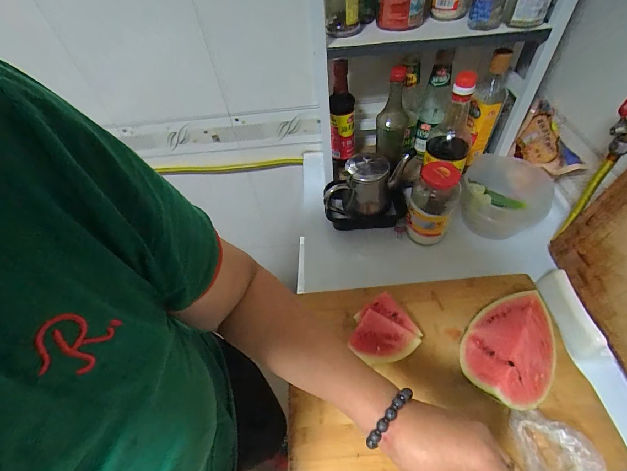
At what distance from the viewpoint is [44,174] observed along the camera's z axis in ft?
0.51

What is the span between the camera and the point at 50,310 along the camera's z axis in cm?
15.4

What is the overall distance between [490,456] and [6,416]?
0.31 m

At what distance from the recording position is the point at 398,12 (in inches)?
20.17

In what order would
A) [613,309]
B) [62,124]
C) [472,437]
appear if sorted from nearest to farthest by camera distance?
[62,124]
[472,437]
[613,309]

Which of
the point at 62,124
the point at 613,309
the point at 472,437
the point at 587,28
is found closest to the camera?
the point at 62,124

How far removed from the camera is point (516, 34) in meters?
0.50

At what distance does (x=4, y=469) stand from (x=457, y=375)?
1.668 feet

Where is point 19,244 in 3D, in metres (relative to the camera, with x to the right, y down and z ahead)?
(-0.139, 0.004, 0.147)

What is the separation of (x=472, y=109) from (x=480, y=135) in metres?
0.07

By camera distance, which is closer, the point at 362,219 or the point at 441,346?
the point at 441,346

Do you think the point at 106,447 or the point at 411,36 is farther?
the point at 411,36

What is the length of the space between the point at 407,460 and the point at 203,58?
835mm

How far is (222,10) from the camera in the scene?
63.0cm

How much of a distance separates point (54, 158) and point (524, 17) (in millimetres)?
621

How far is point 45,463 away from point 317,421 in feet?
1.23

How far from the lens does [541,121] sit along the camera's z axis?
0.62 metres

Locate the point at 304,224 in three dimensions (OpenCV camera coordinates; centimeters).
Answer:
(-3.1, -3.9, 107.8)

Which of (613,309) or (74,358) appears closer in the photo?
(74,358)

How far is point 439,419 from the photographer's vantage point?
271mm

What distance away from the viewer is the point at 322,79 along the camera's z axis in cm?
68.2

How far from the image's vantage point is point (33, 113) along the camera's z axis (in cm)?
15.5

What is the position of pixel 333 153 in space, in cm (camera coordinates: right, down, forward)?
(4.9, -19.9, 75.5)
